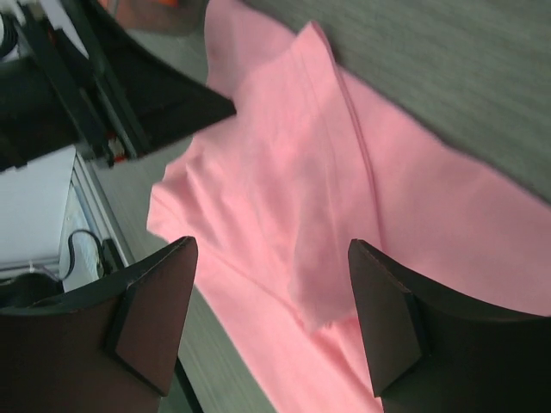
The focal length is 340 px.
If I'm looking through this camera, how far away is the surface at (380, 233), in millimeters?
Roughly 185 mm.
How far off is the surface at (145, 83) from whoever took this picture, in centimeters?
Roughly 20.2 cm.
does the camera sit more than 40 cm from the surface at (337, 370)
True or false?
False.
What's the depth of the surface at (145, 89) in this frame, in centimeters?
Roughly 20.2 cm.
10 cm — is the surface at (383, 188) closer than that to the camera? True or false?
False.
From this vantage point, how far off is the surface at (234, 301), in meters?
Roughly 0.276 m.
